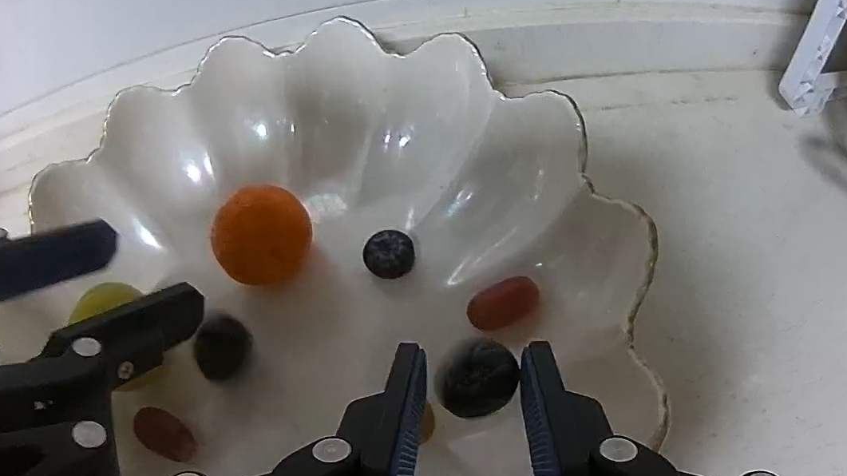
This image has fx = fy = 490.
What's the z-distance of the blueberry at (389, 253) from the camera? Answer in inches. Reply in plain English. The range from the camera to the blueberry at (389, 253) is 8.2 inches.
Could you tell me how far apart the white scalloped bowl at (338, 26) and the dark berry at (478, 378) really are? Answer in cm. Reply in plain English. As the crow flies, the white scalloped bowl at (338, 26) to the dark berry at (478, 378) is 18.6 centimetres.
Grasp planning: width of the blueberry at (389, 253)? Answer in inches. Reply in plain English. A gripper closing on the blueberry at (389, 253) needs an opening of about 0.9 inches.
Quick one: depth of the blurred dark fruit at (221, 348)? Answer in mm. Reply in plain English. Measured from the camera, the blurred dark fruit at (221, 348) is 177 millimetres away.
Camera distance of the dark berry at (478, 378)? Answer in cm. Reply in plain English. The dark berry at (478, 378) lies at roughly 11.7 centimetres from the camera.
